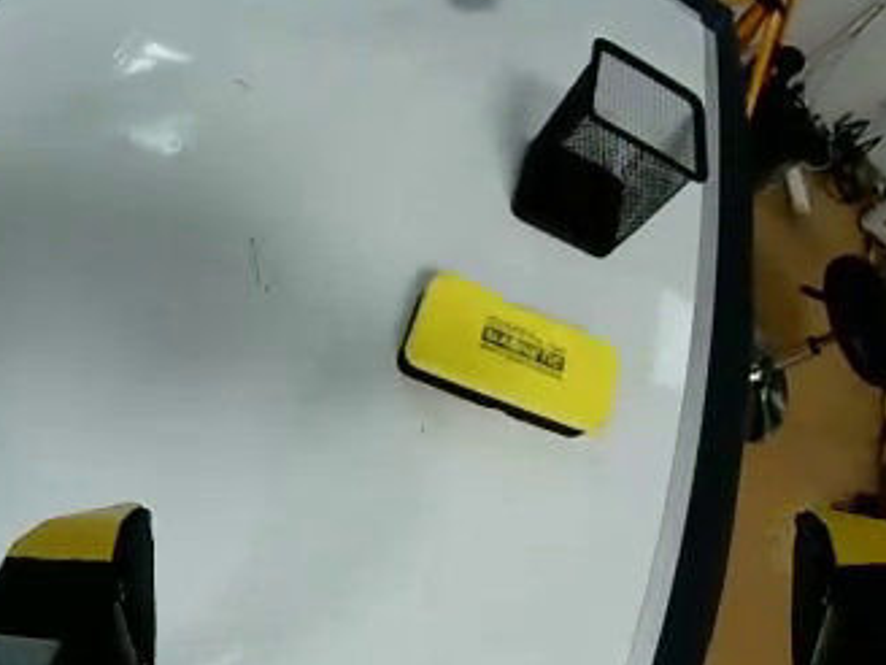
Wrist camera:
Whats the length of the yellow eraser
=> 0.109 meters
